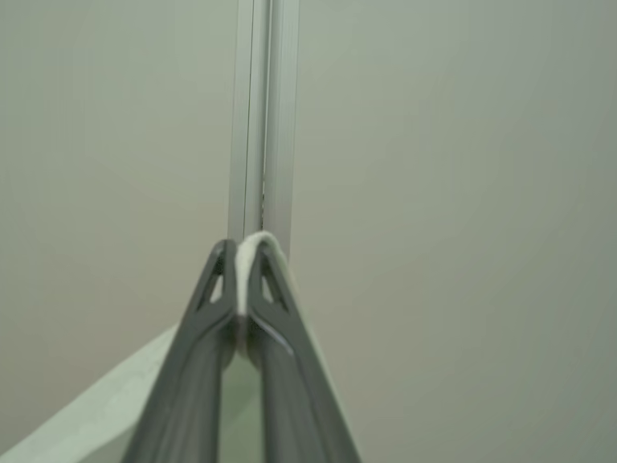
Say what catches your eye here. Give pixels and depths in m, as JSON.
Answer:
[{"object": "metal post", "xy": [258, 105], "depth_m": 0.429}]

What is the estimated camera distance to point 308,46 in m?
0.423

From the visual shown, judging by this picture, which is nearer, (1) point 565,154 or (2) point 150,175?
(1) point 565,154

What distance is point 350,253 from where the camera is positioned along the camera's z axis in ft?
1.353

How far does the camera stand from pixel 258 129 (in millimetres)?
430

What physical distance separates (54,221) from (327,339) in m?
0.355

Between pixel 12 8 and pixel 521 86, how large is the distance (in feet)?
1.979

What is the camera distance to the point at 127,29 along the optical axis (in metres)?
0.436

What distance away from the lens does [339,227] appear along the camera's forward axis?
0.415m

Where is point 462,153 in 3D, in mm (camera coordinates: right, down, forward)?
(147, -76, 406)

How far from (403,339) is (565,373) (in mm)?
143

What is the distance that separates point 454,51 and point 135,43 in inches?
13.71

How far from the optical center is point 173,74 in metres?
0.435

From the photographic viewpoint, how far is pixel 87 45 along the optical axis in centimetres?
44.0

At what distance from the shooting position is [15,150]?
44.9 centimetres

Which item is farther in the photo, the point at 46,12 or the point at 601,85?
the point at 46,12

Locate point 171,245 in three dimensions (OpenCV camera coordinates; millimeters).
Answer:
(-155, 15, 431)
